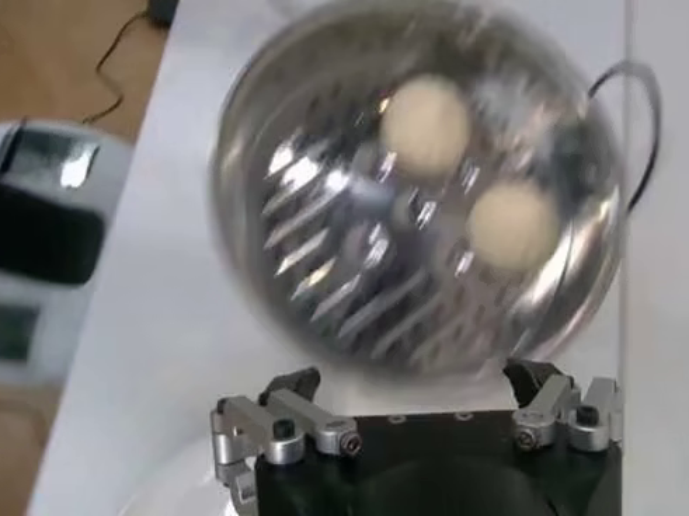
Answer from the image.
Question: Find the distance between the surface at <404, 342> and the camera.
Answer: It's roughly 367 millimeters from the lens.

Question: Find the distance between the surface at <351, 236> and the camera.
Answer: It's roughly 385 millimeters from the lens.

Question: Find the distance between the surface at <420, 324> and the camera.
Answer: It's roughly 371 millimeters from the lens.

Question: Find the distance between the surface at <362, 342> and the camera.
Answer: It's roughly 365 millimeters from the lens.

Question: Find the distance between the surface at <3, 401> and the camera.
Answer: It's roughly 1121 millimeters from the lens.

